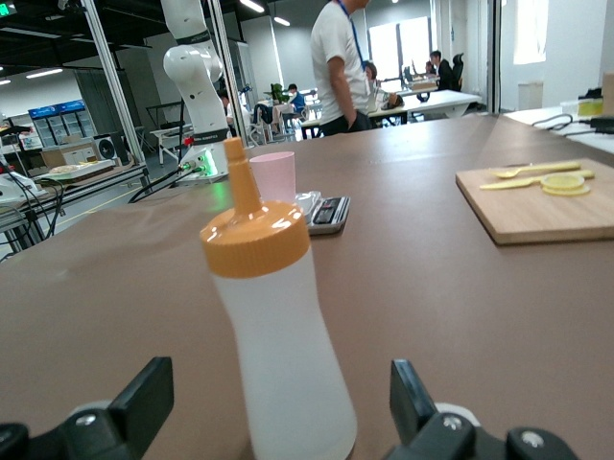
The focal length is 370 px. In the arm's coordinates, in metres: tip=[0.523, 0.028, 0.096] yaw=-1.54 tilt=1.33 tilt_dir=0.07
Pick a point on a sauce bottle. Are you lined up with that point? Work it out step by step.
Sauce bottle: at (273, 335)
Where the gripper would land if lowered straight down: below the image
Gap right in the image ≈ -0.006 m
Gap up in the image ≈ 0.021 m
Image right, in the arm's axes = (cos(yaw), sin(yaw)) = (cos(-1.54), sin(-1.54)) = (0.031, -1.000)
Image up, in the arm's axes = (-sin(yaw), cos(yaw)) = (1.000, 0.031)
Move = gap right × image right + gap up × image up = -0.006 × (0.031, -1.000) + 0.021 × (1.000, 0.031) = (0.021, 0.007) m
Target = tip + move = (0.523, 0.028) + (0.021, 0.007) = (0.544, 0.035) m
Distance to move = √(0.021² + 0.007²) = 0.022 m
Lined up (within 0.02 m)? 0.022 ≥ 0.02, so no
